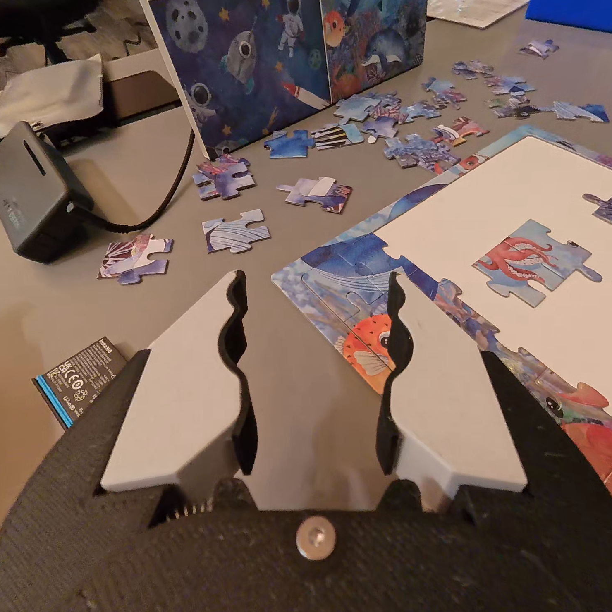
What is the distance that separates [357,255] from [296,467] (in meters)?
0.144

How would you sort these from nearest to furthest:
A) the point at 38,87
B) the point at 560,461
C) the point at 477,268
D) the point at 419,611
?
the point at 419,611, the point at 560,461, the point at 477,268, the point at 38,87

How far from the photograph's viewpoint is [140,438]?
70 mm

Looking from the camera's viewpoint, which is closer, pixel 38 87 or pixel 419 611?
pixel 419 611

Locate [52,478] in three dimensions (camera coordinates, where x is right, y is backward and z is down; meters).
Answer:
(-0.046, -0.064, 0.032)

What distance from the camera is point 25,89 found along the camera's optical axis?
15.23 inches

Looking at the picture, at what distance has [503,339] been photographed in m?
0.190

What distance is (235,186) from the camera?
0.941 ft

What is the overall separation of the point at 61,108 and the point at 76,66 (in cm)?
12.9

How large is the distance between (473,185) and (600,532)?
27.5 centimetres

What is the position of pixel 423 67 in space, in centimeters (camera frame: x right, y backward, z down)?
(14.5, -40.4, -29.1)

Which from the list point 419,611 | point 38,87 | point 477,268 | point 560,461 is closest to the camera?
point 419,611

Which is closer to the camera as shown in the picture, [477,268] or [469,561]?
[469,561]

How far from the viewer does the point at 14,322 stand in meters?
0.224

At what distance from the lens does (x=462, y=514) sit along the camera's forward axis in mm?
60

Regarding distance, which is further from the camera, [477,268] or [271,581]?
[477,268]

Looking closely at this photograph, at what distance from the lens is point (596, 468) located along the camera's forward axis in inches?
5.88

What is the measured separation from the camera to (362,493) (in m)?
0.152

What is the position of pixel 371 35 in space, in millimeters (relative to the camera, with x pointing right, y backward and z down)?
(70, -348, -282)

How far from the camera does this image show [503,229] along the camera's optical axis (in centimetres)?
24.1

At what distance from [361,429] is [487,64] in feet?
1.526

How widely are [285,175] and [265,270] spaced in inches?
4.30

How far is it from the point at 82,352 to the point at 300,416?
12.8cm
